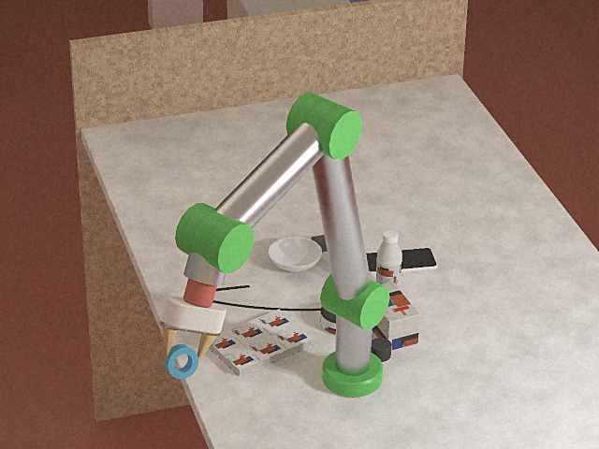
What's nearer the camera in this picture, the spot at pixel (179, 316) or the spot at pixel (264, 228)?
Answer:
spot at pixel (179, 316)
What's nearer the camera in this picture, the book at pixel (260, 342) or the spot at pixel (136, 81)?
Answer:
book at pixel (260, 342)
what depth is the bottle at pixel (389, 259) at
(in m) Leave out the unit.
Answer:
3.56
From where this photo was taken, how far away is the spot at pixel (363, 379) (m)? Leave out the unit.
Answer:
3.37
